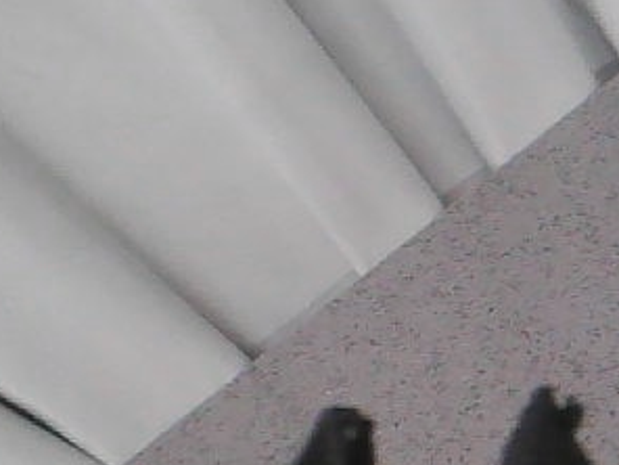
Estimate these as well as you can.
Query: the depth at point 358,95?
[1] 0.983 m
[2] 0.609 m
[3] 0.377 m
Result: 2
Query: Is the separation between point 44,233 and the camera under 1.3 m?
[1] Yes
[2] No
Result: 1
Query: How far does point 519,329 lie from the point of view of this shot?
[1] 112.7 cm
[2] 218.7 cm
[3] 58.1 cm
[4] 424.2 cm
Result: 3
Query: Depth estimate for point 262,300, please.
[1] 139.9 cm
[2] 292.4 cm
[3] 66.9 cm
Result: 3
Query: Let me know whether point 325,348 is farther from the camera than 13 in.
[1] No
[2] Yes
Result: 2
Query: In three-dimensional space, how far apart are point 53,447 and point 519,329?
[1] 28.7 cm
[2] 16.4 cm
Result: 1
